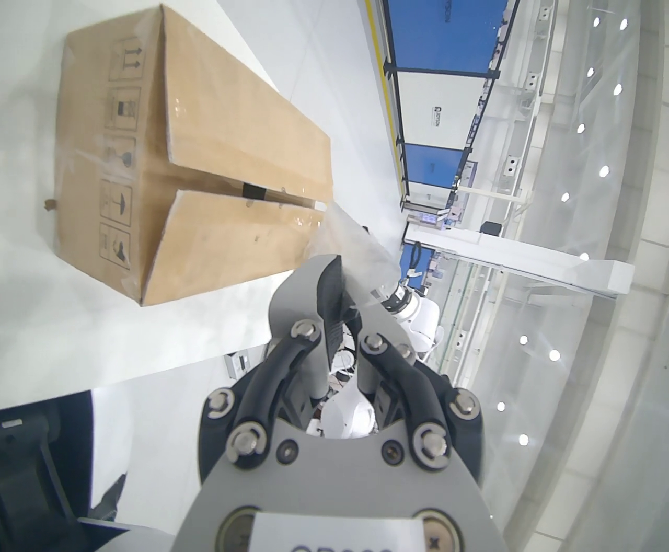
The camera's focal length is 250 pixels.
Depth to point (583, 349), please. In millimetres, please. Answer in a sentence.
The z-distance from the camera to point (583, 349) is 4825 mm.
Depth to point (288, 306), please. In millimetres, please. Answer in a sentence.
The z-distance from the camera to point (288, 306) is 105 mm.
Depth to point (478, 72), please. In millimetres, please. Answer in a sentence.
The z-distance from the camera to point (478, 72) is 2287 mm.
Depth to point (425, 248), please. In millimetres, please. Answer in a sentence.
The z-distance from the camera to point (425, 248) is 6940 mm.
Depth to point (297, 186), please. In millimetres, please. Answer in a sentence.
The z-distance from the camera to point (297, 186) is 342 mm.
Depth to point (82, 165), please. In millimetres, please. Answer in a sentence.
The z-distance from the camera to point (82, 165) is 214 mm.
